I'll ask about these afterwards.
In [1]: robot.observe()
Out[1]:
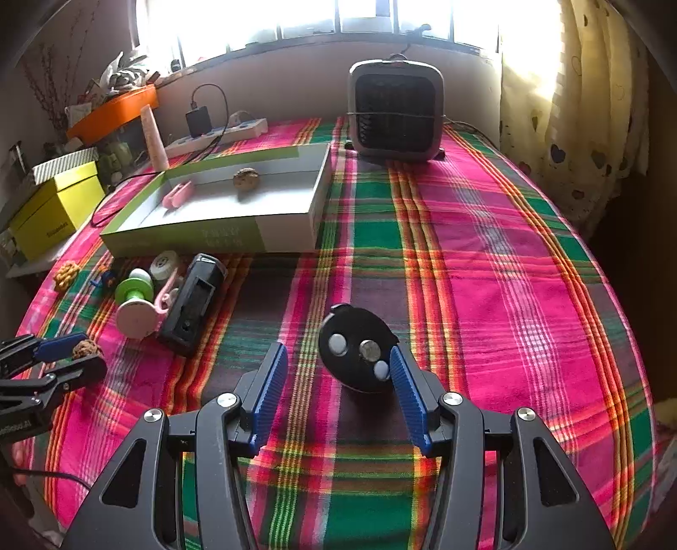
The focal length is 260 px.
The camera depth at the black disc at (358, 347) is 4.7 inches.
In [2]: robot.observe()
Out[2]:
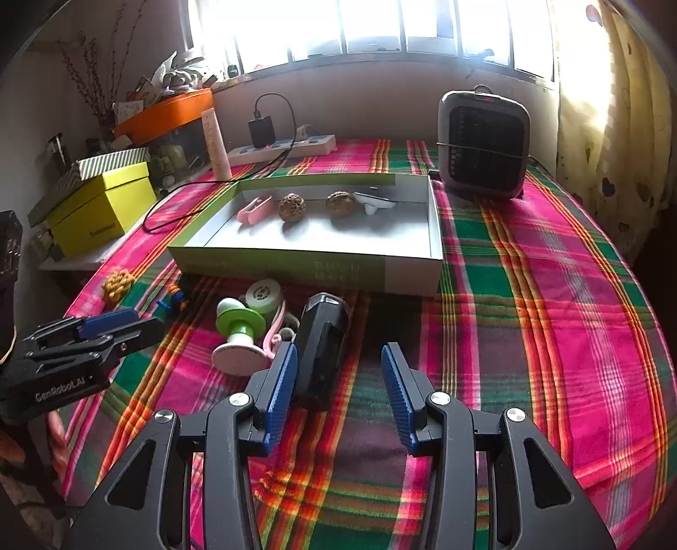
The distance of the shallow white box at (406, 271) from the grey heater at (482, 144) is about 8.2 inches.
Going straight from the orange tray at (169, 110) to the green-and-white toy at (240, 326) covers 22.5 inches.
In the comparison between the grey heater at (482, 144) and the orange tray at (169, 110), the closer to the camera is the grey heater.
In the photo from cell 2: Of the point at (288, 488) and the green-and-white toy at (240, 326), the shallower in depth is the point at (288, 488).
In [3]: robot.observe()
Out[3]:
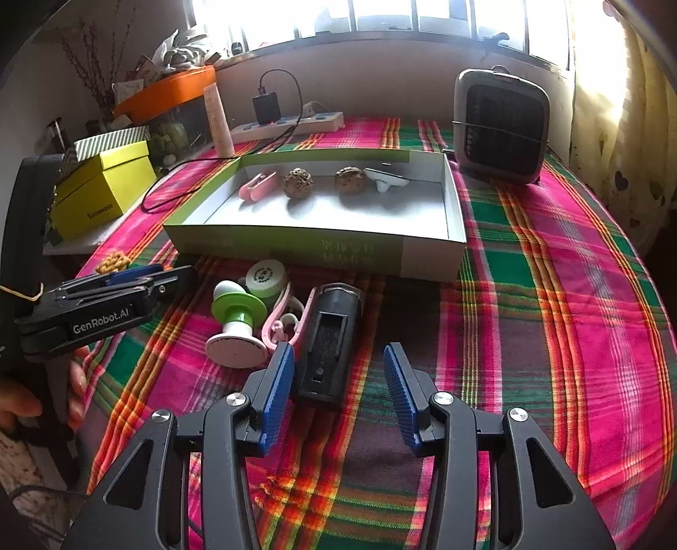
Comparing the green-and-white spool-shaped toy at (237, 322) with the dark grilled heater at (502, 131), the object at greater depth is the dark grilled heater.
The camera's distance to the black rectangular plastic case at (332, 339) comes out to 4.8 inches.
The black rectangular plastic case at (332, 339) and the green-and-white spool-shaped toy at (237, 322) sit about 2.1 inches from each other.
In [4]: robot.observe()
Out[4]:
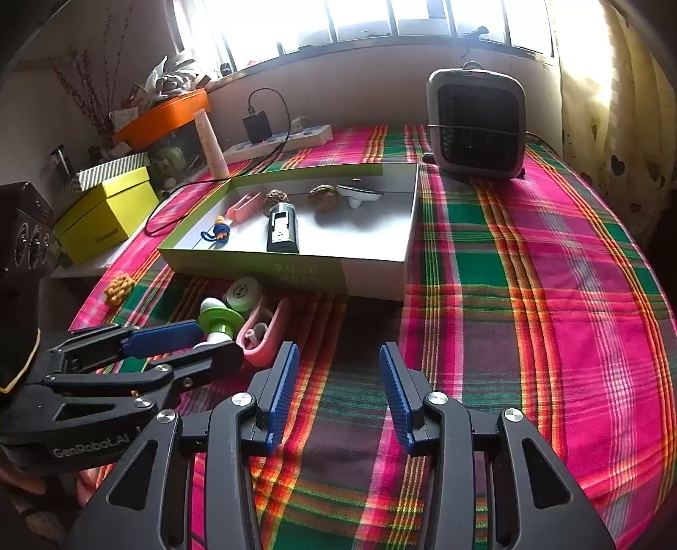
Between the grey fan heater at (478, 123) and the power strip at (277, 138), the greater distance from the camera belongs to the power strip.
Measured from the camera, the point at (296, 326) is 6.7 inches away.
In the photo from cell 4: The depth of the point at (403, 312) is 6.4 inches.
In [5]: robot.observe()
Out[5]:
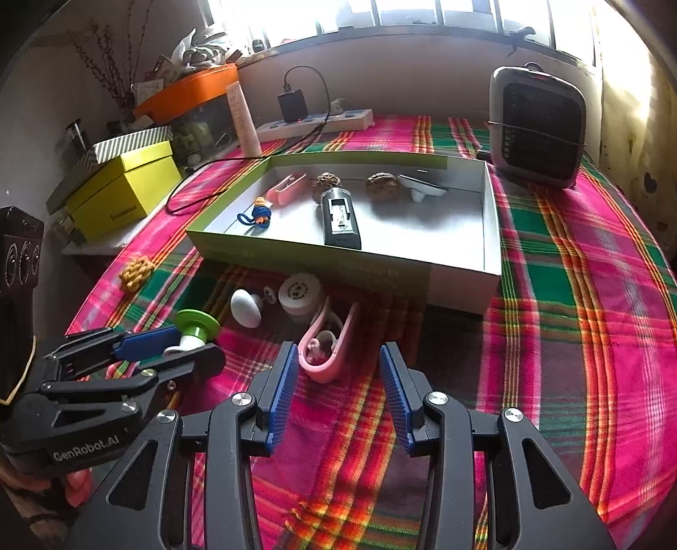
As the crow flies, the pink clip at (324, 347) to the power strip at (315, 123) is 17.2 inches.
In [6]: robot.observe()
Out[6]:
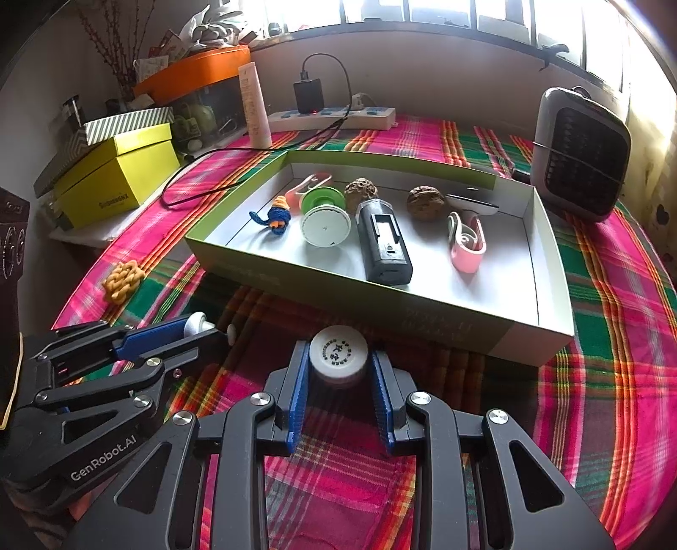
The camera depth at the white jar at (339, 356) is 4.4 inches.
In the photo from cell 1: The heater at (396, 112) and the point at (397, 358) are 10.9 inches apart.
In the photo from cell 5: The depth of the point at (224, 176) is 14.8 inches.
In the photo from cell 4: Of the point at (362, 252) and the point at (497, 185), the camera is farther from the point at (497, 185).
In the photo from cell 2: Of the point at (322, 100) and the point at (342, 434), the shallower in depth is the point at (342, 434).
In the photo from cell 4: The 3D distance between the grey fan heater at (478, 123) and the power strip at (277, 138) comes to 15.7 inches.
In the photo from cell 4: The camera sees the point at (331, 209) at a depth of 10.2 inches.
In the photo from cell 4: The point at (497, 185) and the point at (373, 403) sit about 10.8 inches from each other.
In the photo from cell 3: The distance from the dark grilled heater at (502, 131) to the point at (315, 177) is 8.8 inches.
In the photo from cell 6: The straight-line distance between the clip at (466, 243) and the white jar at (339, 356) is 4.6 inches.
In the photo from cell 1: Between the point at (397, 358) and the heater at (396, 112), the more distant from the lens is the heater at (396, 112).
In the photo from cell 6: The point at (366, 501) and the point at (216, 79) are 24.5 inches apart.
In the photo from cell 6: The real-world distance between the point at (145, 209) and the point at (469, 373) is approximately 16.9 inches.
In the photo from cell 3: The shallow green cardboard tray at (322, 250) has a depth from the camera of 6.5 inches.
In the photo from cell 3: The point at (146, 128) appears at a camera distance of 14.9 inches.
